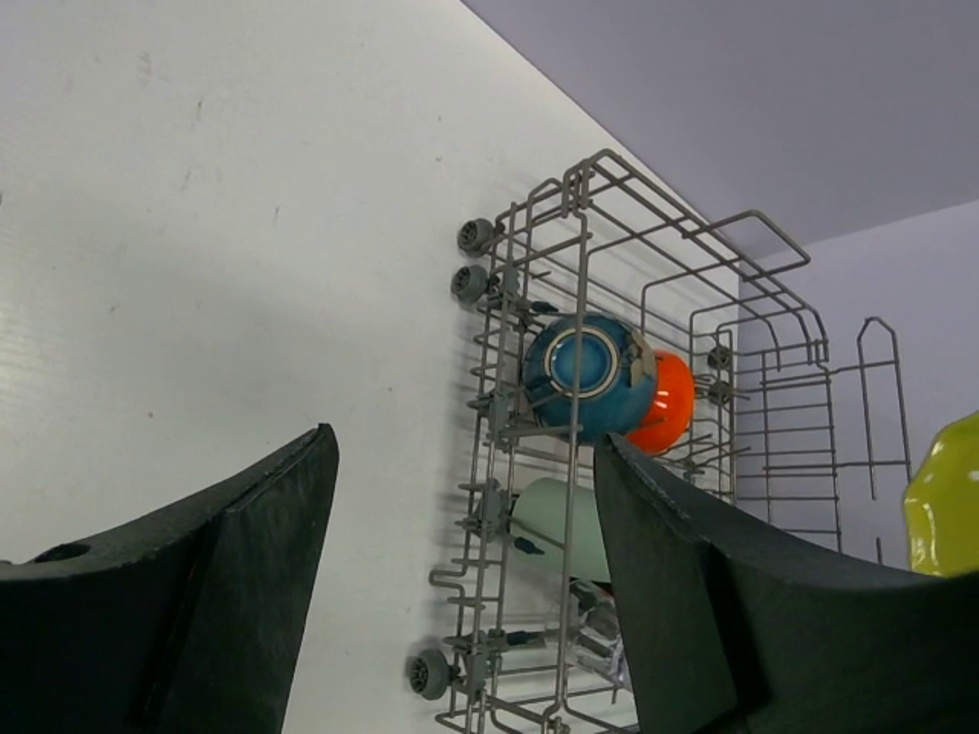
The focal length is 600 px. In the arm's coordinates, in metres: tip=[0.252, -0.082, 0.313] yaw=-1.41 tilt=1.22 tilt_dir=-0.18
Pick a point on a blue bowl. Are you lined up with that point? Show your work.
Blue bowl: at (617, 389)
Going straight down, the gripper lands at: (141, 468)
Error right in the picture ≈ 0.306 m
Error up in the picture ≈ 0.073 m
Picture right, in the arm's axes = (cos(yaw), sin(yaw)) = (cos(-1.41), sin(-1.41)) = (0.160, -0.987)
Picture up, in the arm's axes = (-sin(yaw), cos(yaw)) = (0.987, 0.160)
Move = error right × picture right + error up × picture up = 0.306 × (0.160, -0.987) + 0.073 × (0.987, 0.160) = (0.121, -0.290) m
Goal = tip + move = (0.252, -0.082) + (0.121, -0.290) = (0.373, -0.372) m
Length of the move = √(0.121² + (-0.290)²) = 0.314 m
Lined up (within 0.02 m)? 0.314 ≥ 0.02, so no
